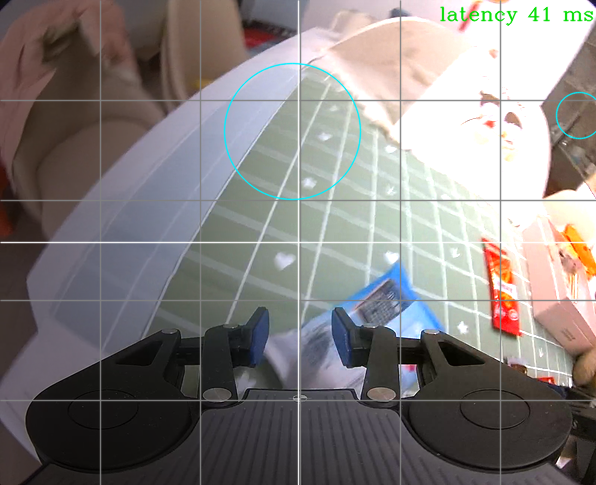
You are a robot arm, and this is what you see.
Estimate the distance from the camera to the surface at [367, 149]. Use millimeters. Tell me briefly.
Around 352 millimetres.
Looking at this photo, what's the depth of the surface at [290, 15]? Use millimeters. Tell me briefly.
The surface at [290, 15] sits about 2530 millimetres away.
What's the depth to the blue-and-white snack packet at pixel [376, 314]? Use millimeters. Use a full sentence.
The blue-and-white snack packet at pixel [376, 314] sits about 194 millimetres away.
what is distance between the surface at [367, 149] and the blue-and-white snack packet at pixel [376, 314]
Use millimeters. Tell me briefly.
It comes to 240 millimetres.
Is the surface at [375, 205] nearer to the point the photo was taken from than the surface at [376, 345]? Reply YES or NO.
NO.
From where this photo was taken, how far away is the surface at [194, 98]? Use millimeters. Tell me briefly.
Estimated at 308 millimetres.
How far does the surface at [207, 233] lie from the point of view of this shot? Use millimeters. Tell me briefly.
206 millimetres from the camera.
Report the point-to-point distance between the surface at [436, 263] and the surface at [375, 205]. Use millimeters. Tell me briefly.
Estimated: 91 millimetres.
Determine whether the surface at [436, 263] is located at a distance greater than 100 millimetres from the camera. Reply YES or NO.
YES.
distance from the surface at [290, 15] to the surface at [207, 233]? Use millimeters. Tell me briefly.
3640 millimetres or so.
